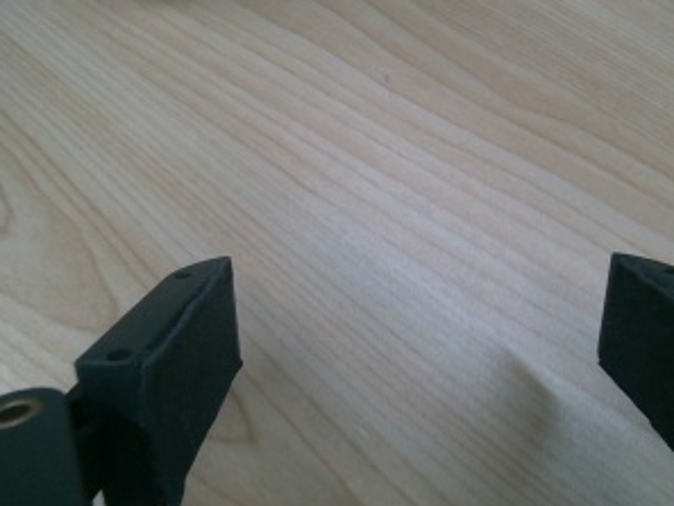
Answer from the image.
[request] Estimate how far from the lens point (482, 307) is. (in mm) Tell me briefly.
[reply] Somewhere near 121 mm.
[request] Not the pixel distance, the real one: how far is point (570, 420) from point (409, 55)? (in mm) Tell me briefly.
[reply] Estimated: 119 mm.
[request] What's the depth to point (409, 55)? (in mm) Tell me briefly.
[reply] 159 mm or so.
